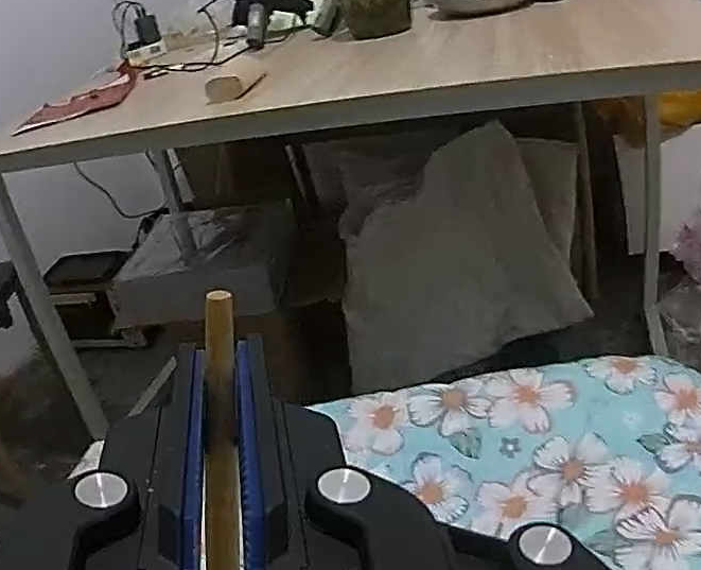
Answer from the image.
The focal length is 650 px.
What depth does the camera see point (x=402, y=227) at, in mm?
approximately 1246 mm
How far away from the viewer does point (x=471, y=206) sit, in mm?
approximately 1325 mm
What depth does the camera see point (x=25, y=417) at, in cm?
approximately 146.9 cm
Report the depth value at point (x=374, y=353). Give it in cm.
approximately 131.2 cm
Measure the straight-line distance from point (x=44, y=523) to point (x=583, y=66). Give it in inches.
approximately 26.9 in
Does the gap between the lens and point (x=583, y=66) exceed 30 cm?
yes
